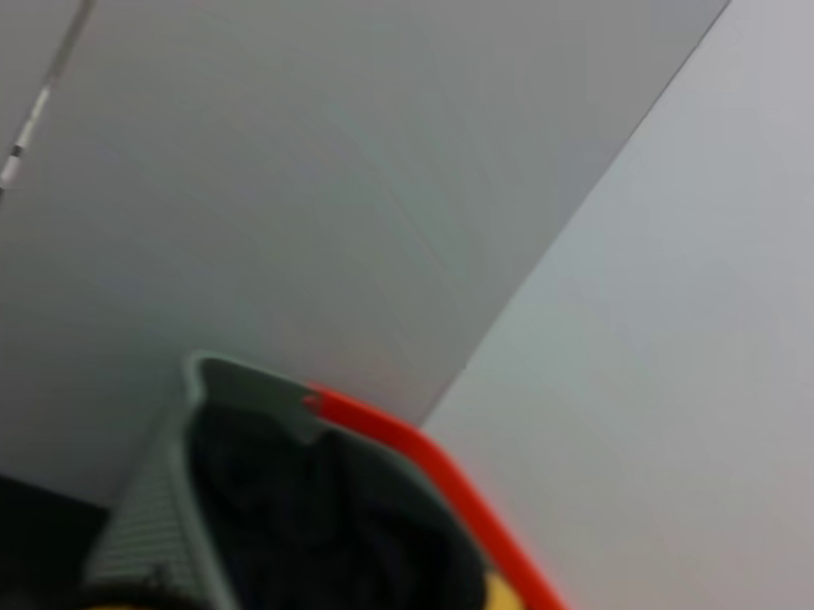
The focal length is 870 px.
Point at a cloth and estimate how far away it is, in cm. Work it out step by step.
Position in the image: (347, 558)
Endpoints: (220, 548), (472, 548)
Size in pixels = 472 - 220 = 252 px
Actual size ≈ 14.7 cm
Depth = focal length × actual size / size in pixels = 870 × 14.7 / 252 = 50.8 cm
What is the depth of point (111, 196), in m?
0.618
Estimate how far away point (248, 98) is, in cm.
61.3
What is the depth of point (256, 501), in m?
0.542
